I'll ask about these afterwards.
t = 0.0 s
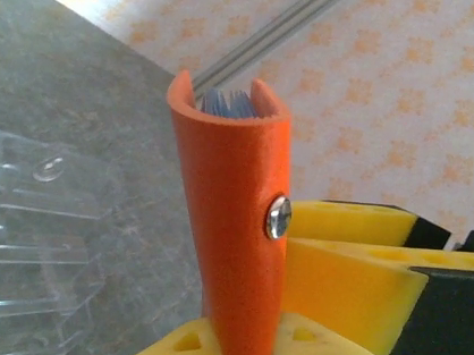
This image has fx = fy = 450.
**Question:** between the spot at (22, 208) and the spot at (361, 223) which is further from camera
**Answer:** the spot at (22, 208)

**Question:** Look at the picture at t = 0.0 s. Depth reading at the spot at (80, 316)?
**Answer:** around 35.5 cm

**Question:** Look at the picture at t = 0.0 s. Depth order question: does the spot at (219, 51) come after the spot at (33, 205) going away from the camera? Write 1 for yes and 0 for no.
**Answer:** 1

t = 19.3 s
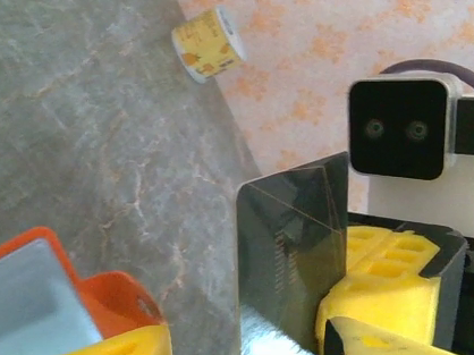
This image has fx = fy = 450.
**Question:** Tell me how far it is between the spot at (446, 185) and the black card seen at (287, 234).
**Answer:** around 11.6 cm

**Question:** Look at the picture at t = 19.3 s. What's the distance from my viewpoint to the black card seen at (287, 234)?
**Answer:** around 9.9 cm

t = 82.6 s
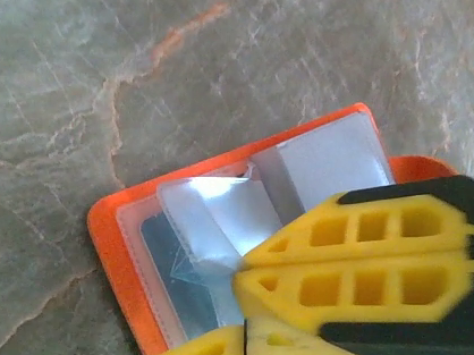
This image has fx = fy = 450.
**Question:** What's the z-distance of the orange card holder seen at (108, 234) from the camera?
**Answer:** around 12.5 cm

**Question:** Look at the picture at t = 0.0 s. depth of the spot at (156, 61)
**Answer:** around 83.9 cm

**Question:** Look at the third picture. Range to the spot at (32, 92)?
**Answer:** around 12.5 cm

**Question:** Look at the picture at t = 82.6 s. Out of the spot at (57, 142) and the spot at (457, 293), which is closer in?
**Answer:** the spot at (457, 293)

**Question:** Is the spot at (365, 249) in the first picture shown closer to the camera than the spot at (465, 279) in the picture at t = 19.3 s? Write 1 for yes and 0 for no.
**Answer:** 1

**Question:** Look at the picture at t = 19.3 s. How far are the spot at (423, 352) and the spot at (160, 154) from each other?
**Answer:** around 33.1 cm

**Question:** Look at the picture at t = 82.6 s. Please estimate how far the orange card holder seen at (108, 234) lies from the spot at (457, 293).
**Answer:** around 8.9 cm

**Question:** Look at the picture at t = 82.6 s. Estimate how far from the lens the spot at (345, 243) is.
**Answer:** around 11.7 cm

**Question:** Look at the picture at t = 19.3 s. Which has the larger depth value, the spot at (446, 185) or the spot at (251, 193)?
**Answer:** the spot at (446, 185)

